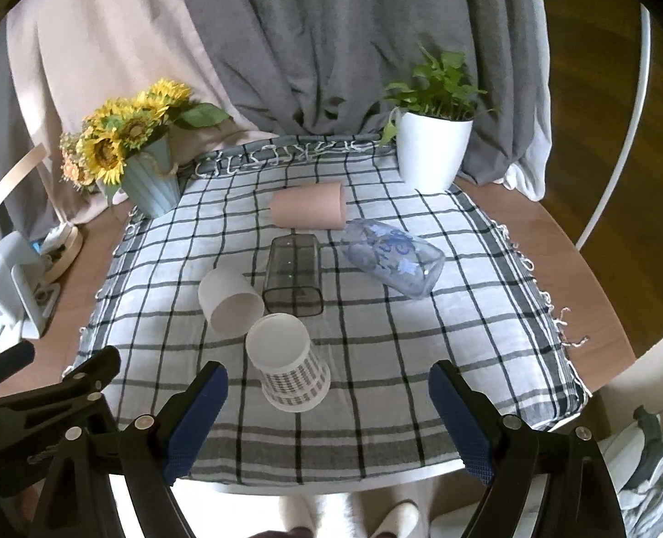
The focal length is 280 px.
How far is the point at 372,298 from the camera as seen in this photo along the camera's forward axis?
35.1cm

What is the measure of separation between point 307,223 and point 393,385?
0.854ft

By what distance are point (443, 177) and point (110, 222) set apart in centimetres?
76.8

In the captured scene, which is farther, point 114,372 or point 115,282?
point 115,282

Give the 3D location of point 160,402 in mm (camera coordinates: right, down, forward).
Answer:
(-205, 156, 263)

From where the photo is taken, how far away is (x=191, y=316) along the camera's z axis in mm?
346

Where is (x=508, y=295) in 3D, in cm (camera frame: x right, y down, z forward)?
(24.7, 3.3, 33.7)

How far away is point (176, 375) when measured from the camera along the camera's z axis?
0.945 feet

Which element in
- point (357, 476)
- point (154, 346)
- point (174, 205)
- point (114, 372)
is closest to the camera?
point (114, 372)

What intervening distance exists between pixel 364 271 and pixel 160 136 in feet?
1.47

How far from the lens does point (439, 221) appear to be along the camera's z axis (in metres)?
0.44

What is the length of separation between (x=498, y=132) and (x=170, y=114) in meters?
0.64

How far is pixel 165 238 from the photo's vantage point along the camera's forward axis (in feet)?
1.51

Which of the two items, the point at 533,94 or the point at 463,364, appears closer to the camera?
the point at 463,364

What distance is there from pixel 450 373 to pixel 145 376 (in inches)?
14.03

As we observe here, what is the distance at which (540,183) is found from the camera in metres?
0.47

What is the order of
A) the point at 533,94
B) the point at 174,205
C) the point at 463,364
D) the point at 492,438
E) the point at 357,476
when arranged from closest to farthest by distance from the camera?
the point at 492,438 < the point at 357,476 < the point at 463,364 < the point at 533,94 < the point at 174,205

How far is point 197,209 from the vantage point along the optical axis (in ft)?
1.69

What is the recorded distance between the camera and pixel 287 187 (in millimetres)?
516

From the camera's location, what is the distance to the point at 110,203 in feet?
1.18

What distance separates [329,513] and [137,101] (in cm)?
124.3

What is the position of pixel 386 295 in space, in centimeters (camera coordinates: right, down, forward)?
(7.0, 3.4, 35.2)

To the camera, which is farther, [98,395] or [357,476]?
[357,476]
